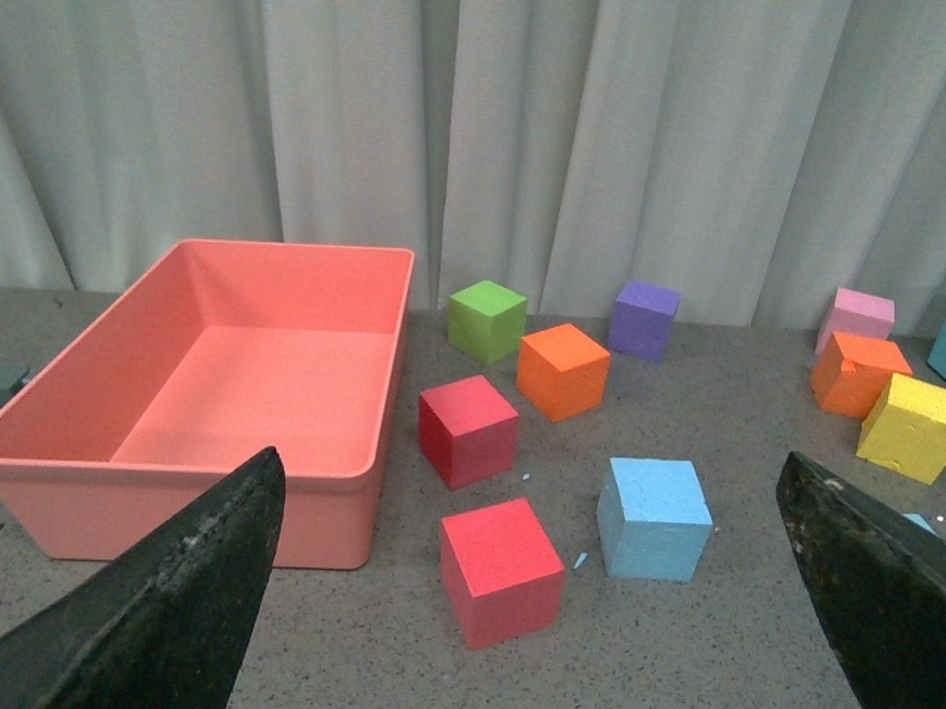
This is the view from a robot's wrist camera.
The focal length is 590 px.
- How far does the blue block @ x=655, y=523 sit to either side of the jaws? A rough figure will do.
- I'd say 11 centimeters right.
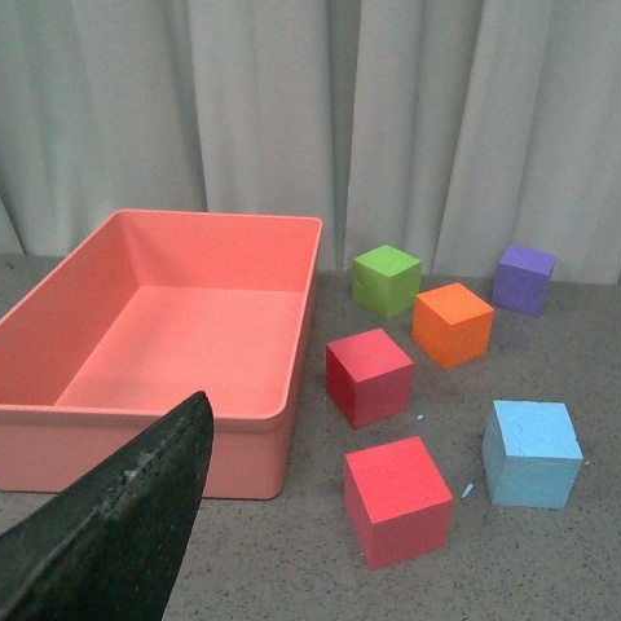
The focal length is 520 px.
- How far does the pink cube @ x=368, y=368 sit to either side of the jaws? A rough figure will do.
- I'd say 2 centimeters left.
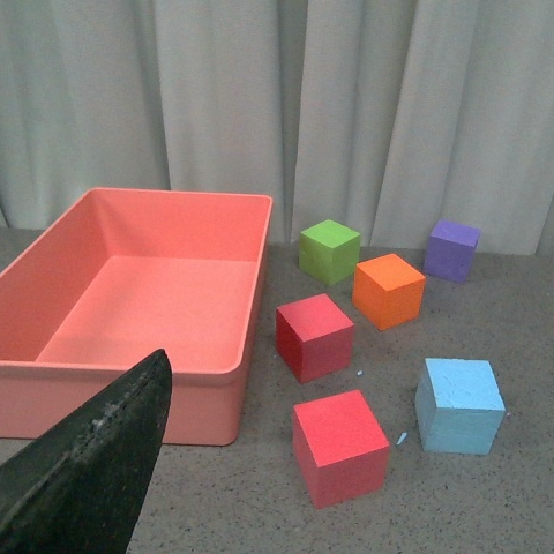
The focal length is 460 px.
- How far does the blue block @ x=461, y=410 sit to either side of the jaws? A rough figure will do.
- I'd say 11 centimeters right.
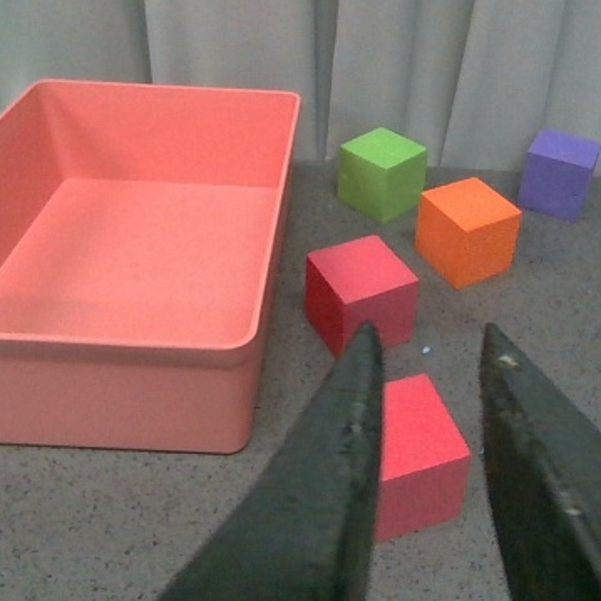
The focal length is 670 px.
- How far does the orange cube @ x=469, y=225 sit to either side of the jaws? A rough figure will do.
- I'd say 8 centimeters right.
